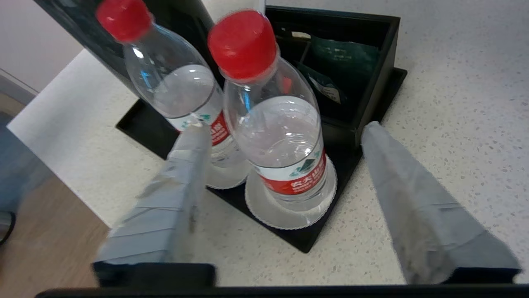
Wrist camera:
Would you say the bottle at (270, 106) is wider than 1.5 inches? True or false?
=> True.
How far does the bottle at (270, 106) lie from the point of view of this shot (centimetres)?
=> Estimated at 15.6 centimetres.
